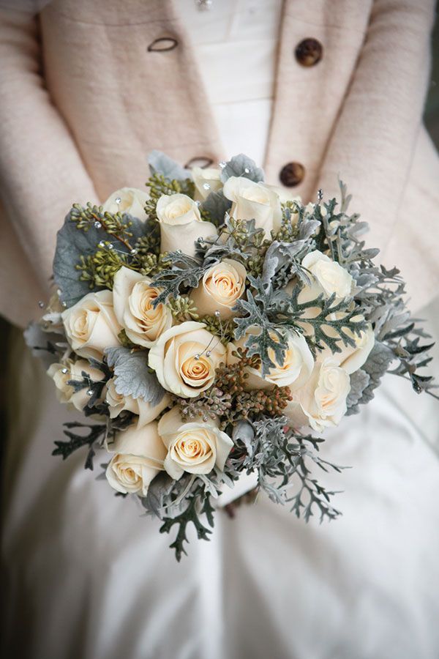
Prompt: The white rose @ [280, 373] — real length in m? Just the number.
Response: 0.059

Prompt: 0.12 m wide hole, the silvery gray foliage @ [289, 321] pass or not
Response: Yes.

Prompt: camera to the seeded eucalyptus sprig @ [103, 222] distance pls
I need it in m. Just the number.
Response: 0.508

Prompt: How far is the silvery gray foliage @ [289, 321] from where the picture was taken in m? Just the number.
Response: 0.476

